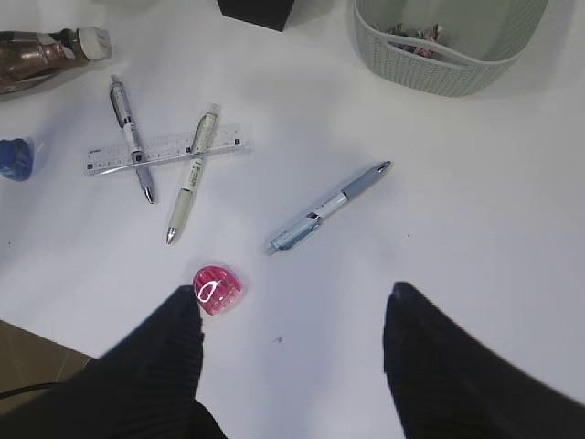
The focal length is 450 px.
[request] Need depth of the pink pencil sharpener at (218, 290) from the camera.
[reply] 40.5cm.
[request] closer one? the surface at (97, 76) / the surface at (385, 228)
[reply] The surface at (385, 228).
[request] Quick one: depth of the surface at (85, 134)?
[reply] 47.5cm.
